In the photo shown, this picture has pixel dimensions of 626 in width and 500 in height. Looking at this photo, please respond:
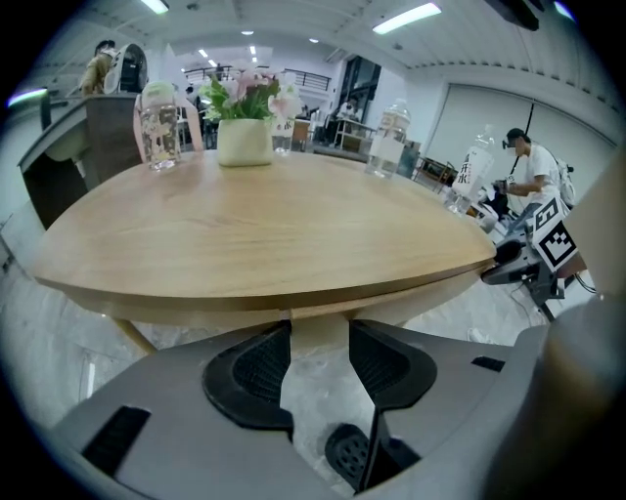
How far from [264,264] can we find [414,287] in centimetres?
9.9

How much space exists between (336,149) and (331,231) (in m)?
3.84

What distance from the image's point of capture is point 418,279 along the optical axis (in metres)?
0.09

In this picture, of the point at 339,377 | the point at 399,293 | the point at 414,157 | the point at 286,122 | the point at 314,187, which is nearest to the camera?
the point at 399,293

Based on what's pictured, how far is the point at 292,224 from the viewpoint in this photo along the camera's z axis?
0.342 feet

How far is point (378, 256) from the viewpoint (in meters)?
0.09

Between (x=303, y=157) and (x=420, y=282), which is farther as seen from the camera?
(x=303, y=157)

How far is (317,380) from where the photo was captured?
34.6 cm

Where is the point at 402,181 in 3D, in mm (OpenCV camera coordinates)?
(250, -199, 377)

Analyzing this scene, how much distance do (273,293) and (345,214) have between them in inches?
3.81

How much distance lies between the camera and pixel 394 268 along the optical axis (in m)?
0.09

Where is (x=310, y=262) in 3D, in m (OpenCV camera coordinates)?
(-0.003, 0.007, 0.079)

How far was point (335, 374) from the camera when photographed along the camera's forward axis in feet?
1.20

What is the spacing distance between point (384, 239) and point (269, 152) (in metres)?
0.24

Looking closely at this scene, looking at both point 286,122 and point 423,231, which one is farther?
point 286,122

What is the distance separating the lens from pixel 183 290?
2.06 inches

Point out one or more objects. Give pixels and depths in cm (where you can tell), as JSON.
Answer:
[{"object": "pale wooden drawer", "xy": [320, 332]}, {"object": "flower pot", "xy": [245, 142], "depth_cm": 18.6}, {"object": "glass jar", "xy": [159, 128]}]

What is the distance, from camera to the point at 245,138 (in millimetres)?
182
